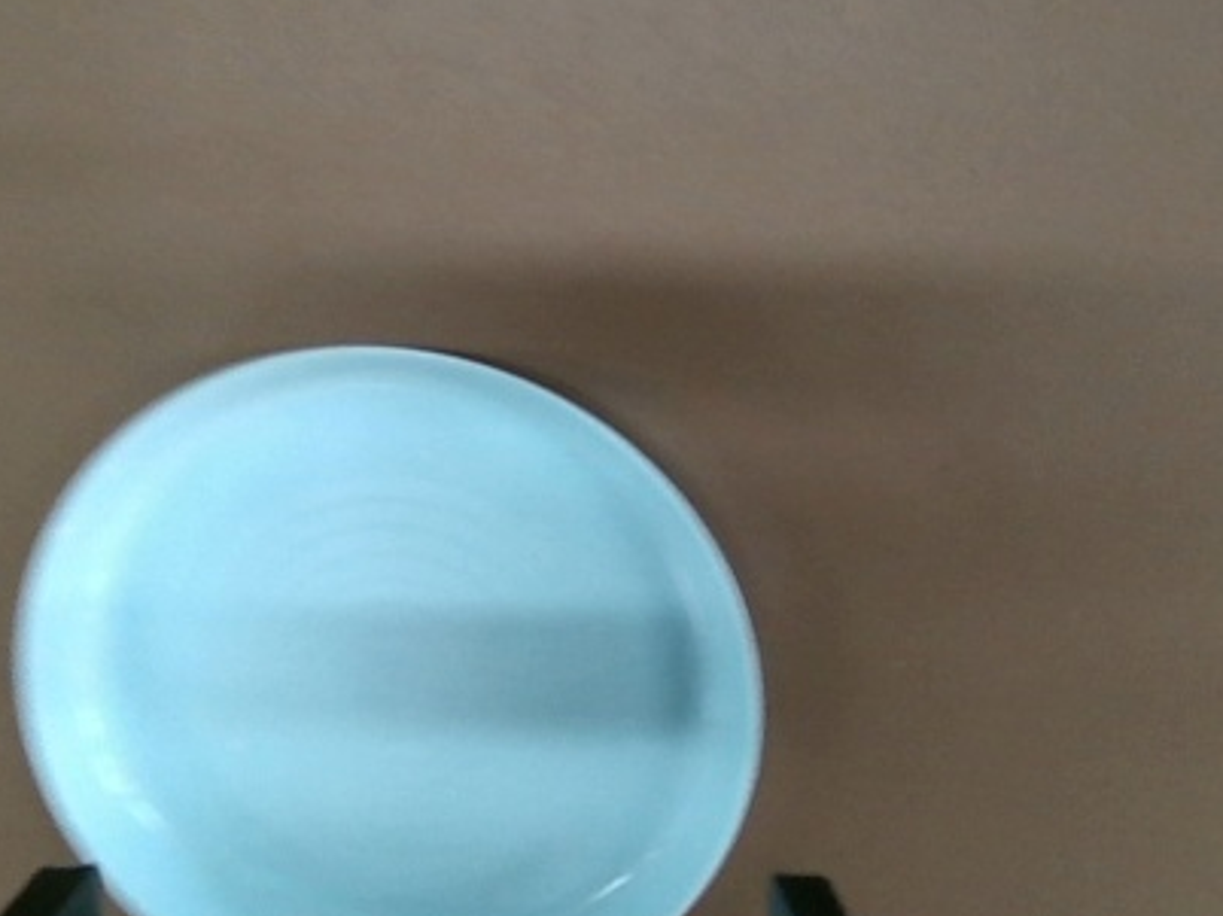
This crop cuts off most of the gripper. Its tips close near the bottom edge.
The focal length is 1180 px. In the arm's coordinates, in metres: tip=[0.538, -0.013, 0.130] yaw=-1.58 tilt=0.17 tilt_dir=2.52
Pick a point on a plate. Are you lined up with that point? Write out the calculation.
Plate: pixel (390, 664)
Spot straight below the gripper: (527, 590)
Error right in the image: about -0.035 m
Error up in the image: about -0.020 m
Image right, in the arm's axes = (cos(yaw), sin(yaw)) = (cos(-1.58), sin(-1.58)) = (-0.009, -1.000)
Image up, in the arm's axes = (-sin(yaw), cos(yaw)) = (1.000, -0.009)
Move = error right * image right + error up * image up = -0.035 * (-0.009, -1.000) + (-0.020) * (1.000, -0.009) = (-0.020, 0.035) m
New position = tip + move = (0.538, -0.013) + (-0.020, 0.035) = (0.518, 0.022) m
Length of the move = sqrt((-0.020)^2 + 0.035^2) = 0.040 m
Lined up (within 0.02 m)? 0.040 >= 0.02, so no
